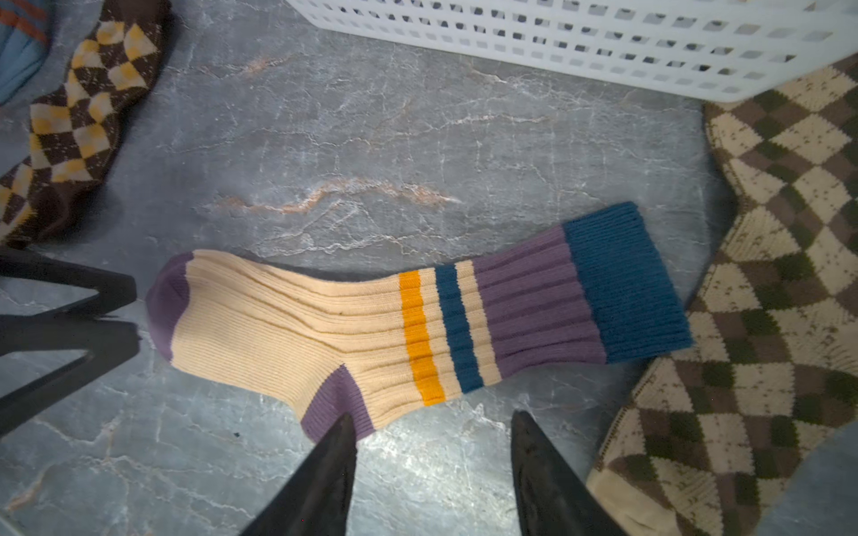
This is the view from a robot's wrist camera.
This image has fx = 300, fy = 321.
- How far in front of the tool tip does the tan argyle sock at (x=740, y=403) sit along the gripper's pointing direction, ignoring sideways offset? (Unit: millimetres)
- 40 mm along the approach axis.
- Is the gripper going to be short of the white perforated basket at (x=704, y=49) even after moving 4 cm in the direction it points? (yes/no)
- yes
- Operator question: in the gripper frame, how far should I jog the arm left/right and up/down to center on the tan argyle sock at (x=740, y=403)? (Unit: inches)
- In the end effector's frame, pointing the fingers straight at the tan argyle sock at (x=740, y=403) calls for a shift of 5.8 in right and 1.4 in down.
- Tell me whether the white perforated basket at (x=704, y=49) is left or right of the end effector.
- Right.
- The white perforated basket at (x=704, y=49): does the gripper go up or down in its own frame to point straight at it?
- To aim directly at the white perforated basket at (x=704, y=49), the end effector must shift, in its own frame, up.
